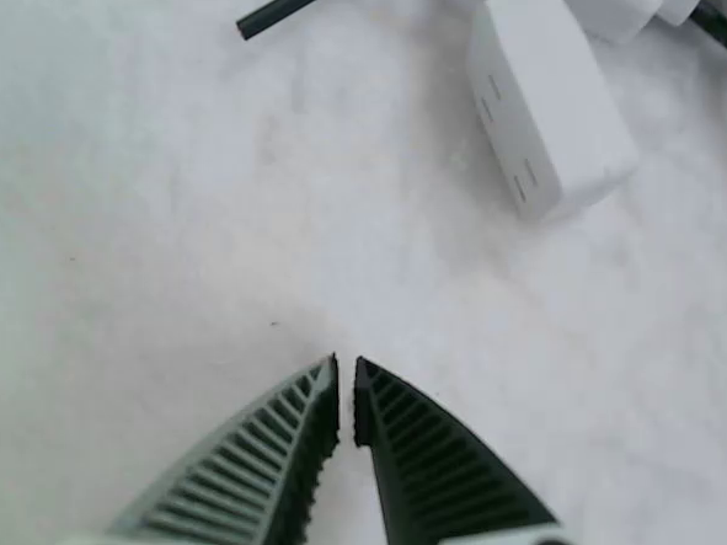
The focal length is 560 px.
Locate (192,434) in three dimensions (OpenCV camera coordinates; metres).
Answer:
(-0.050, 0.048, 0.165)

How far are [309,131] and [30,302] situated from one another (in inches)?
3.91

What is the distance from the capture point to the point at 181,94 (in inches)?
6.93

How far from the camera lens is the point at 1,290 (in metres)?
0.169

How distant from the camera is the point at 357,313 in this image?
16.9cm

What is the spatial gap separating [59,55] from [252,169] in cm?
7.1

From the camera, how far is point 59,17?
0.578ft

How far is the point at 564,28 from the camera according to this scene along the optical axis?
14.7 centimetres

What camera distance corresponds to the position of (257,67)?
177 millimetres

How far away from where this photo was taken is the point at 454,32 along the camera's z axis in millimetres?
178

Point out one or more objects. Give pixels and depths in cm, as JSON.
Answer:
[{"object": "white socket block", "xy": [545, 94], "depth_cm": 14.2}]

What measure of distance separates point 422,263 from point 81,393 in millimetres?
107

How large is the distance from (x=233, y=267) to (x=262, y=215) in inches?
0.72

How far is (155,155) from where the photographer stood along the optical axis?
0.174 m

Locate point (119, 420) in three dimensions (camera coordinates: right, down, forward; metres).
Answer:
(-0.070, 0.042, 0.161)
